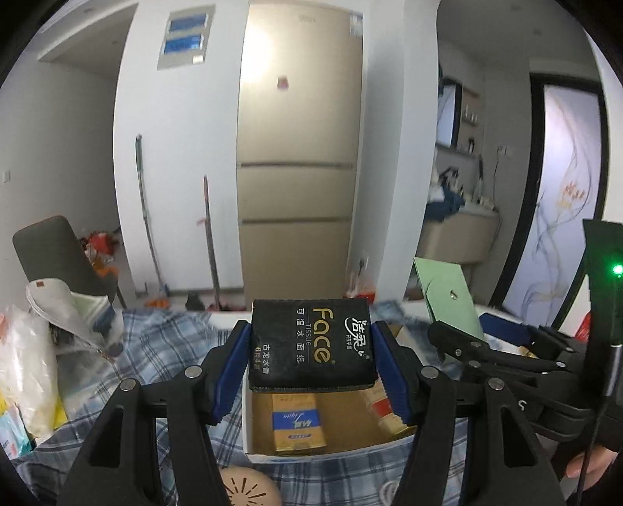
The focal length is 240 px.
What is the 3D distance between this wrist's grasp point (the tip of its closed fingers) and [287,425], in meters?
0.179

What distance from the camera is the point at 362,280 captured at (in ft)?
5.262

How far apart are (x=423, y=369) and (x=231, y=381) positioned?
0.071 metres

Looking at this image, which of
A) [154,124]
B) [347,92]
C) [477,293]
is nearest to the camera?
[347,92]

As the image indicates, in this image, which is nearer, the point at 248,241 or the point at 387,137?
the point at 248,241

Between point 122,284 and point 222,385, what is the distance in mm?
2304

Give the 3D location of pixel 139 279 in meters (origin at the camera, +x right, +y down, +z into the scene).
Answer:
(-1.334, 0.130, 1.502)

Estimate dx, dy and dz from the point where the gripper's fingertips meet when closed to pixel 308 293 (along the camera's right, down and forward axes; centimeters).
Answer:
(-1.3, 12.7, 112.4)

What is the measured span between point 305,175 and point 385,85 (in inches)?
32.21

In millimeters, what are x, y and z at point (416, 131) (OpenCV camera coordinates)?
(555, -698, 1045)

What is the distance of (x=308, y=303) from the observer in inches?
4.84

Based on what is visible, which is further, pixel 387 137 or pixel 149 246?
pixel 149 246

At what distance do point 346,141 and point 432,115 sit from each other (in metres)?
0.585

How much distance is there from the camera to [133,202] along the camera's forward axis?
1258mm

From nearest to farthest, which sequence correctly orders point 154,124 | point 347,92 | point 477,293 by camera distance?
point 347,92, point 154,124, point 477,293

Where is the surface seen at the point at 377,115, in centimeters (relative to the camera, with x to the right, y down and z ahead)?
(40.4, -90.9, 123.5)

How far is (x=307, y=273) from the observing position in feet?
3.923

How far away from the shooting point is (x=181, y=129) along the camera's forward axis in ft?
3.766

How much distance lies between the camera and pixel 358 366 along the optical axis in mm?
104

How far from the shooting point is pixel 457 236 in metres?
1.380

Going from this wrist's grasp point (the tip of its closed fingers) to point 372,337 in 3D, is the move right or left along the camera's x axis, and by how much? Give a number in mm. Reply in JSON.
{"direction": "right", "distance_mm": 30}

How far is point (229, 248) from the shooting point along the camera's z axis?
1.574 metres

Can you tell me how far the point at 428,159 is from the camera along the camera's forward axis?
112.9 centimetres

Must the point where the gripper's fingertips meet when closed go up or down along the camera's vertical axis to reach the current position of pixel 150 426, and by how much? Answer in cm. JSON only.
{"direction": "down", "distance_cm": 2.0}

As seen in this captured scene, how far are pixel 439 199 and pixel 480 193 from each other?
829mm

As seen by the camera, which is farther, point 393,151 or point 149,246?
point 149,246

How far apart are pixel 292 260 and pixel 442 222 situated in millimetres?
932
